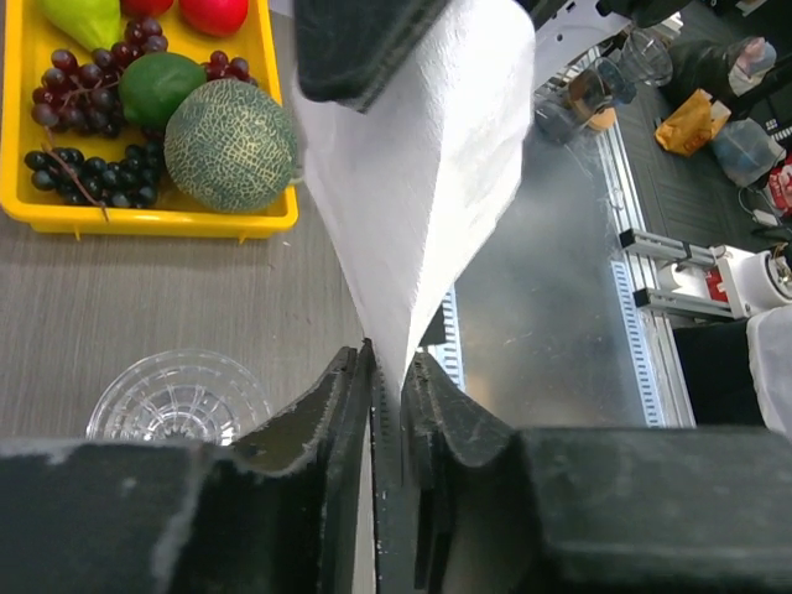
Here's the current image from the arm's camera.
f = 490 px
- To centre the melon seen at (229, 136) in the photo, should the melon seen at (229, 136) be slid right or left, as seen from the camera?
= right
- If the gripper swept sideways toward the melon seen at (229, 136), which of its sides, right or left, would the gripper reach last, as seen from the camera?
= left
